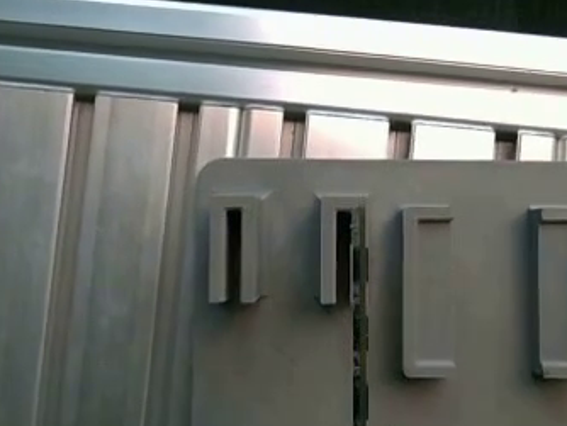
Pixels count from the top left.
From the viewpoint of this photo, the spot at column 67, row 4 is 25.1 cm away.
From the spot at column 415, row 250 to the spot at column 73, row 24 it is 15.0 cm.
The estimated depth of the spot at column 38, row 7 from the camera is 25.1 cm.
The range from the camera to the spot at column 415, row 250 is 22.9 cm.
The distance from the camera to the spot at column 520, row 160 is 23.8 cm.
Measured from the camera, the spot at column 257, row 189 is 24.0 cm away.
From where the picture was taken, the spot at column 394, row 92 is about 24.6 cm away.
